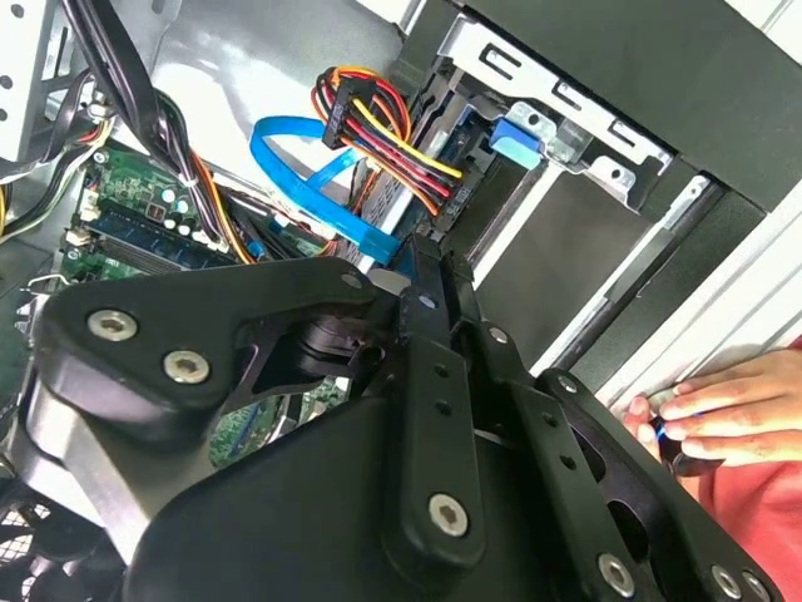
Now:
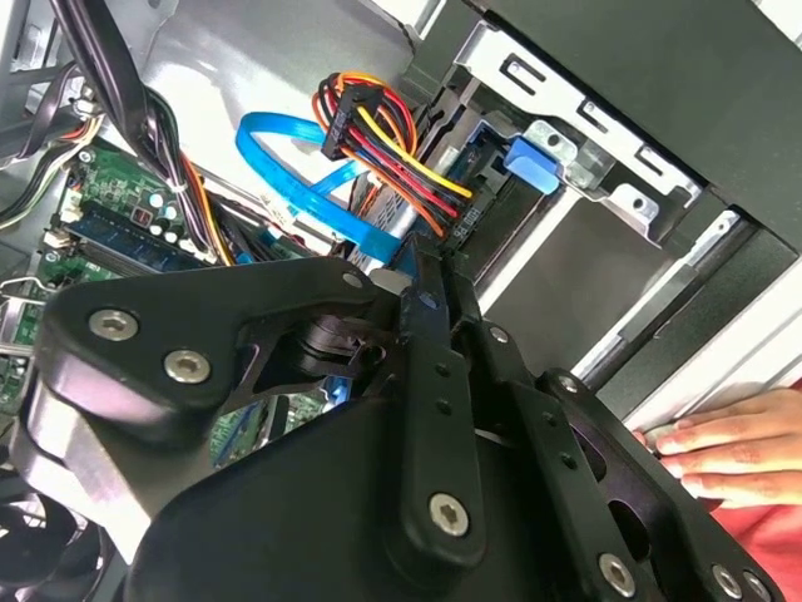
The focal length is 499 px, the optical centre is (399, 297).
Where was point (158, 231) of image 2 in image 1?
[172, 225]
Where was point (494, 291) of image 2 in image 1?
[488, 261]
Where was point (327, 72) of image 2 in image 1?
[323, 65]
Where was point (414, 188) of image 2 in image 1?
[409, 172]
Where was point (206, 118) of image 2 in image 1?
[210, 115]
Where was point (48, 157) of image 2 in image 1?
[65, 160]
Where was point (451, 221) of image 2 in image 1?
[444, 200]
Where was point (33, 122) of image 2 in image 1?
[53, 127]
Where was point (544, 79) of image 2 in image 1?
[520, 65]
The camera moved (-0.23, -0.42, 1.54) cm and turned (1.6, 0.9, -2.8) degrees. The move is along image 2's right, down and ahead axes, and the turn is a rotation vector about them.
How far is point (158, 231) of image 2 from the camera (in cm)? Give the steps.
Same point in image 1: (172, 225)
Lens distortion: small
Corrected for the turn = (172, 225) rotated by (-1.6, -0.9, 2.8) degrees = (167, 227)
Disparity in x = 167 − 158 = 9 px, too small to triangulate
Depth ≈ 29.2 cm
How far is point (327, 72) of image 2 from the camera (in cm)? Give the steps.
Same point in image 1: (323, 65)
Lens distortion: small
Corrected for the turn = (323, 65) rotated by (-1.6, -0.9, 2.8) degrees = (327, 78)
Disparity in y = 78 − 72 = 6 px, too small to triangulate
Depth ≈ 28.1 cm
